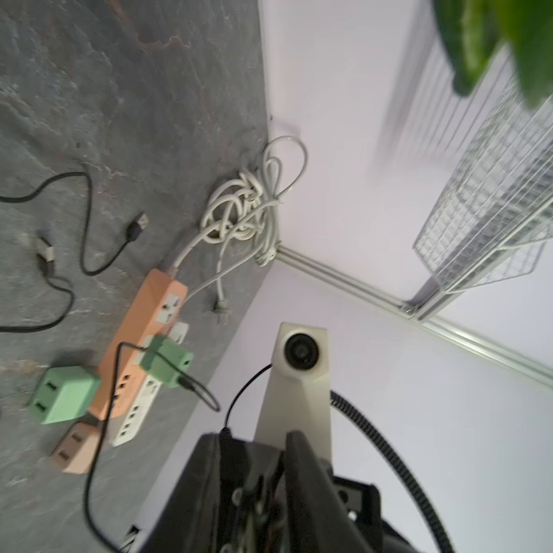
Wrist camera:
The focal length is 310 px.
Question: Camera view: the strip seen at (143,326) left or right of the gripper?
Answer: Left

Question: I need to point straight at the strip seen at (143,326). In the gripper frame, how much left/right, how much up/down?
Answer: Left by 0.111 meters, down by 0.115 meters

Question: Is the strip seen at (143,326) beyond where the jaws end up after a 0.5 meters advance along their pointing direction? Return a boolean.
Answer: False

